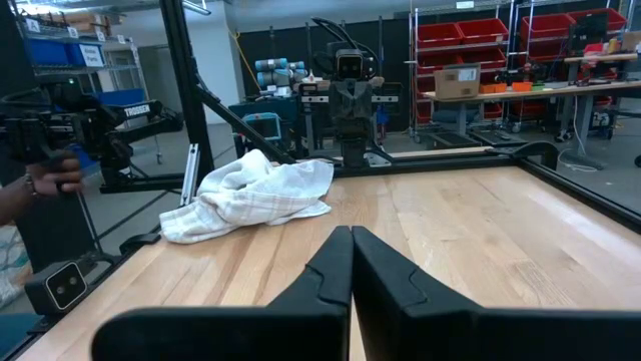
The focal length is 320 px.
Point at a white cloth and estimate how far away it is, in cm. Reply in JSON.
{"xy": [252, 192], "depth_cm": 55.1}
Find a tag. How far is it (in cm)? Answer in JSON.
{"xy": [32, 23], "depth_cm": 327.2}
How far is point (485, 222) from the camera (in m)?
0.500
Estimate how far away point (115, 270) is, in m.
0.466
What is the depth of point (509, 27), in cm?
447.7
